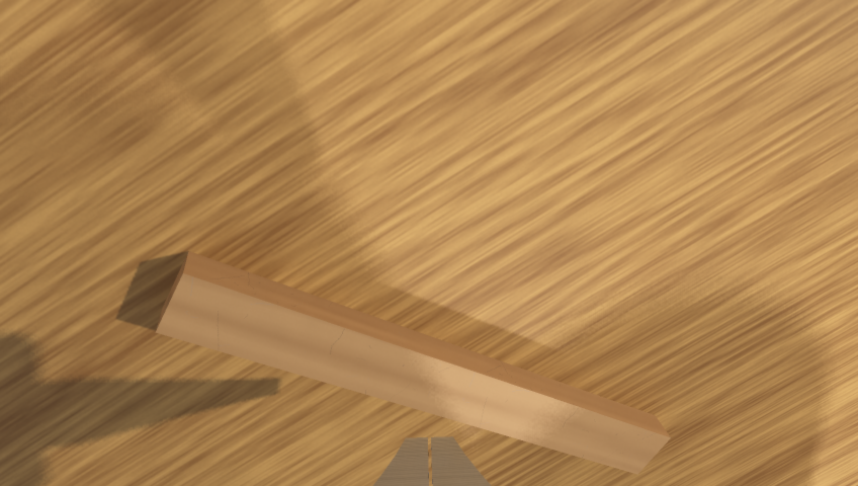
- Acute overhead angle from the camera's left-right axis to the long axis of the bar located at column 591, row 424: 31°
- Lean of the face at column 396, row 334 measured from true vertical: 0°
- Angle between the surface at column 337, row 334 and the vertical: 90°
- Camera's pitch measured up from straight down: 32°
